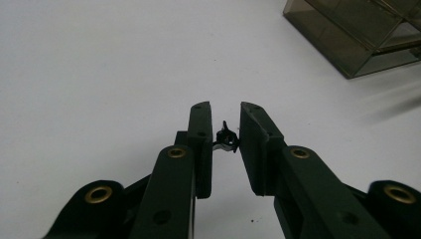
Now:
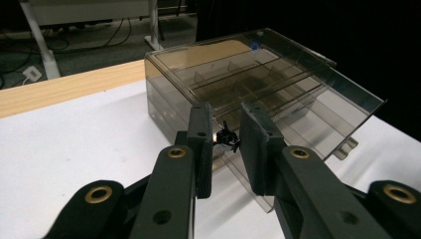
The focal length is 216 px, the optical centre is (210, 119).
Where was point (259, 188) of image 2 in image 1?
on the gripper
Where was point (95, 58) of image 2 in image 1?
out of view
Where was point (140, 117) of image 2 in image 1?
[272, 15]
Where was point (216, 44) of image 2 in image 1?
out of view
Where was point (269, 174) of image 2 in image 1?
on the gripper
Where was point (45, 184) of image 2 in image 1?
[195, 48]
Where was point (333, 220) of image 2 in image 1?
on the gripper
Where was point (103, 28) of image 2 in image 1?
out of view
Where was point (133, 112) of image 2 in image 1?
[264, 9]
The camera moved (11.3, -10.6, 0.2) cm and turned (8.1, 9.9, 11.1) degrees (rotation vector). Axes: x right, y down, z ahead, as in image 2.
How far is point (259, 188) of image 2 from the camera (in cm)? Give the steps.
Match in image 1: it moves with the camera, so can't triangulate
Depth ≈ 8.5 cm
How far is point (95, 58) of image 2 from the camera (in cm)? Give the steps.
Match in image 1: out of view, so can't triangulate
Depth ≈ 160.8 cm
